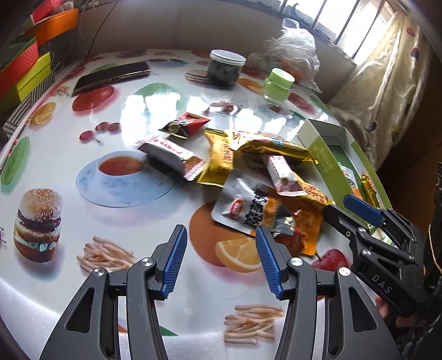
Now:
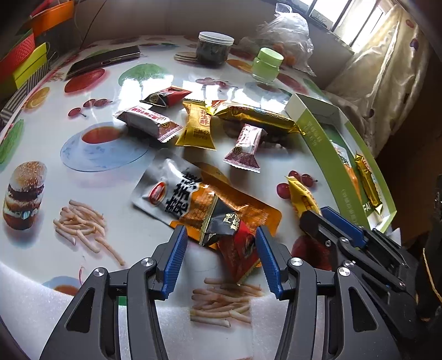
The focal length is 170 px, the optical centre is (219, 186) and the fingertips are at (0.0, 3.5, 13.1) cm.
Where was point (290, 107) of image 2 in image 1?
[302, 133]
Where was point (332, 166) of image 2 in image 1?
[341, 191]
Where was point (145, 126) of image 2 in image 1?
[169, 160]
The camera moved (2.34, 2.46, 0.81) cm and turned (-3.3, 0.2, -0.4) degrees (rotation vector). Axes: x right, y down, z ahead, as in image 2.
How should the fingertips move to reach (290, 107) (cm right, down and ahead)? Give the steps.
In image 1: (302, 133)
Lens distortion: too large to triangulate
Depth ≈ 23.1 cm
Right of the camera ≈ 11.1 cm
Down from the camera ≈ -12.3 cm
Offset = (right, down, depth) - fingertips = (11.1, -12.3, 23.1) - (0.0, 3.5, 13.1) = (11.1, -15.8, 10.0) cm
Between the fingers? no
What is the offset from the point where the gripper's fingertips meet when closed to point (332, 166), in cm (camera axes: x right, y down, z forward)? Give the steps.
In image 1: (341, 191)
Lens distortion: too large to triangulate
Depth ≈ 18.2 cm
Right of the camera ≈ 14.4 cm
Down from the camera ≈ -2.5 cm
Offset = (right, down, depth) - fingertips = (14.4, -2.5, 18.2) - (0.0, 3.5, 13.1) = (14.4, -6.0, 5.1) cm
Between the fingers? no
